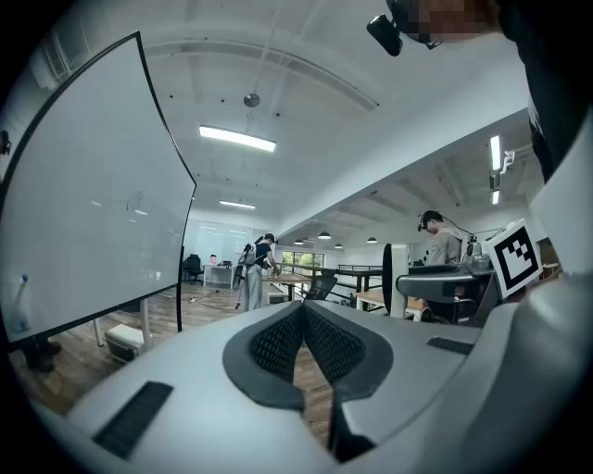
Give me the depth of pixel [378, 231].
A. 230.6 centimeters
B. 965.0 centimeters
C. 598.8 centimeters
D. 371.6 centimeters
C.
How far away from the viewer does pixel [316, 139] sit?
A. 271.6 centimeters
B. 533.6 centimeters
A.
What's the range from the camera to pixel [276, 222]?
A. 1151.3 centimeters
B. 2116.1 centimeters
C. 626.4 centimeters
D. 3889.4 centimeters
C.
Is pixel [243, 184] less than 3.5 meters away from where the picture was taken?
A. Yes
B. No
B.
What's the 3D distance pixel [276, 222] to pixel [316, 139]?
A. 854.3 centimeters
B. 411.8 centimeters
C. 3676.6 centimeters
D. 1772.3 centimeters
B.
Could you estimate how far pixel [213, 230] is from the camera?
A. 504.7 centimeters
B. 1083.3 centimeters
A.
